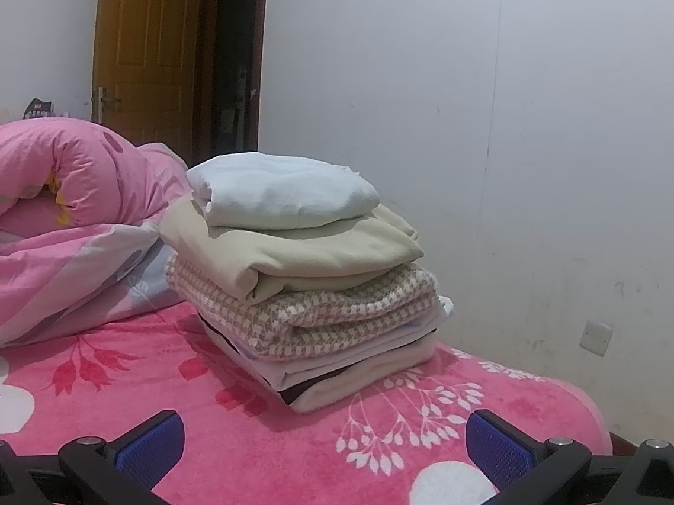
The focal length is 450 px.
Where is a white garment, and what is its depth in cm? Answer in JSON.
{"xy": [253, 190], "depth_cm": 41.0}
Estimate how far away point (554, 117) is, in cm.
97.9
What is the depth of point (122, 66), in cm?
183.0
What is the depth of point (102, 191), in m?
0.57
